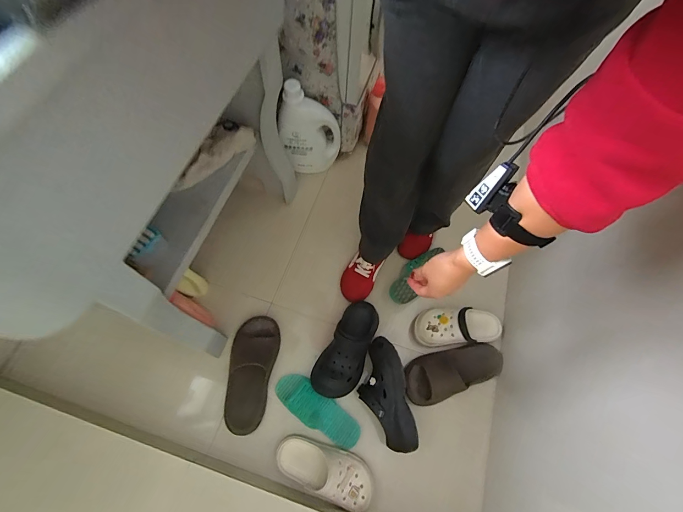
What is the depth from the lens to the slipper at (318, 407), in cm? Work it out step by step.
Edge pixels: (279, 378), (357, 443)
Actual span parallel to the image plane: about 25.4 cm
Span in pixels = sqrt((357 - 279)^2 + (443 - 378)^2) = 102 px
Focal length: about 330 px
Distance from the camera = focal length * actual span / span in pixels = 330 * 25.4 / 102 = 82.2 cm
